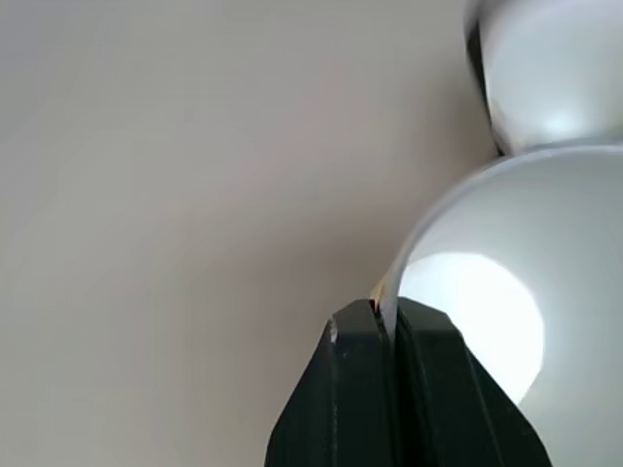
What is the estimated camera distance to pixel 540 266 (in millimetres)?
137

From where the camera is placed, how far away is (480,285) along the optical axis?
14.4cm

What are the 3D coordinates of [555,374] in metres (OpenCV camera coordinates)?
(0.062, 0.036, 0.143)

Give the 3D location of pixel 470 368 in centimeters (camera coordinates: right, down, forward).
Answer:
(1.9, 1.6, 6.8)

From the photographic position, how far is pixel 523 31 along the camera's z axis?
0.219 metres

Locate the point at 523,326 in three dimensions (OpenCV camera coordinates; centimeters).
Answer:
(5.5, 2.4, 14.7)

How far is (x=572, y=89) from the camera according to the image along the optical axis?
210 mm

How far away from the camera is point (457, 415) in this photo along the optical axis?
0.063 meters

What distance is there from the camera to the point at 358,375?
2.67 inches

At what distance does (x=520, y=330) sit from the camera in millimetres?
147

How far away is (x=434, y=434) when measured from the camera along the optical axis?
61 mm

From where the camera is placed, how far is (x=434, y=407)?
0.209 ft
